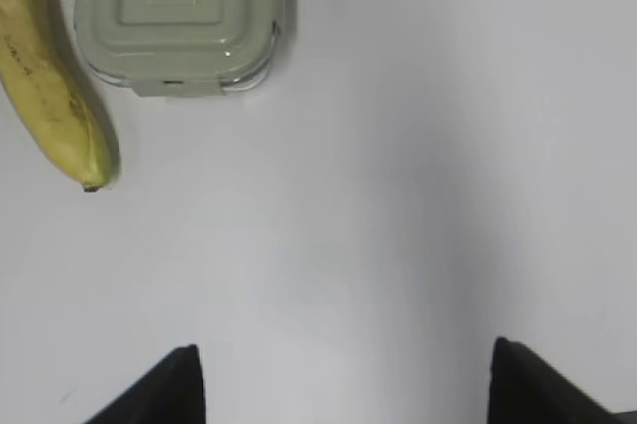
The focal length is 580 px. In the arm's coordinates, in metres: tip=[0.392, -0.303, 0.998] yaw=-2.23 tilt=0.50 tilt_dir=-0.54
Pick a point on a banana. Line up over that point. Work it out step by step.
Banana: pixel (45, 89)
Going straight down, the gripper lands at: (361, 333)
Error right in the image ≈ -0.171 m
Error up in the image ≈ 0.134 m
Image right, in the arm's axes = (cos(yaw), sin(yaw)) = (cos(-2.23), sin(-2.23)) = (-0.612, -0.790)
Image up, in the arm's axes = (-sin(yaw), cos(yaw)) = (0.790, -0.612)
Move = error right * image right + error up * image up = -0.171 * (-0.612, -0.790) + 0.134 * (0.790, -0.612) = (0.211, 0.053) m
New position = tip + move = (0.392, -0.303) + (0.211, 0.053) = (0.603, -0.250) m
Distance to move = sqrt(0.211^2 + 0.053^2) = 0.218 m
Lined up before the move (within 0.02 m)? 0.218 >= 0.02, so no
